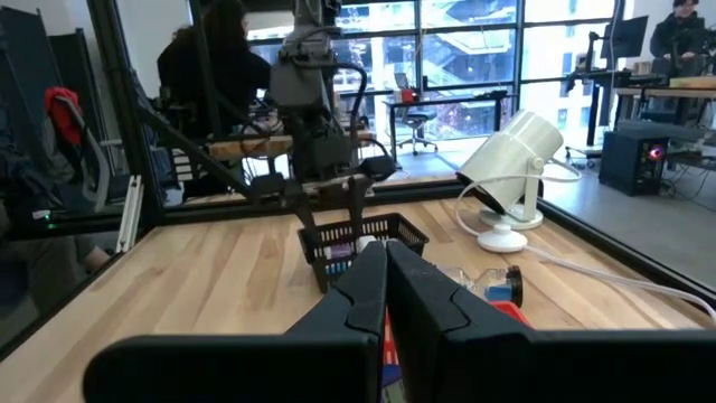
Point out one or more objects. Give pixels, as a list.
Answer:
- red tray [509, 308]

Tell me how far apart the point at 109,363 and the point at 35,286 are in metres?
1.77

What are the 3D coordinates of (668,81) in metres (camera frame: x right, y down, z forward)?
(2.638, -0.991, 3.040)

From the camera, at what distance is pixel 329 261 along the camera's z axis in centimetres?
43.3

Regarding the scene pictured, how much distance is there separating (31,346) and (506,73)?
4625 mm

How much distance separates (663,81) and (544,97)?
1230mm

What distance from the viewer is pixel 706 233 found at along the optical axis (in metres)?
2.26

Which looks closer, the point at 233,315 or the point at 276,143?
the point at 233,315

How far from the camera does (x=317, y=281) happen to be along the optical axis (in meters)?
0.44

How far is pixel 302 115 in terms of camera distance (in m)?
0.41

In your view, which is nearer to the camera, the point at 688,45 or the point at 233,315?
the point at 233,315

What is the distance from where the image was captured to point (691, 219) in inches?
97.18

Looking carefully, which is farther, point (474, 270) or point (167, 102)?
point (167, 102)

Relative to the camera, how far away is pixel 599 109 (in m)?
3.64

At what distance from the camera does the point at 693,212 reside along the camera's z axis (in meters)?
2.58

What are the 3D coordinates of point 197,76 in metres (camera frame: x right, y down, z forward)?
(-0.777, -0.598, 1.776)

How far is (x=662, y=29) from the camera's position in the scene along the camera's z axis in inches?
127.65

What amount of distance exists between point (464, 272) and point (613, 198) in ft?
10.35
